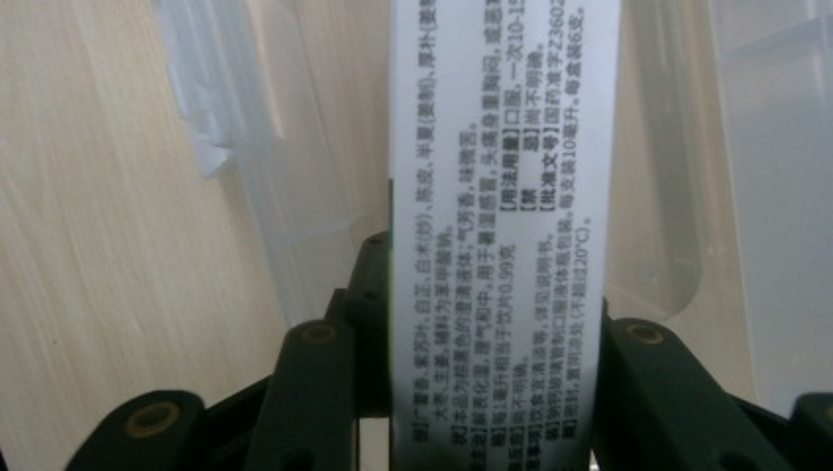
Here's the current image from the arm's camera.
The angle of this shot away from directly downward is 10 deg.
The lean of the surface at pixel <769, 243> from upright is 90 deg.
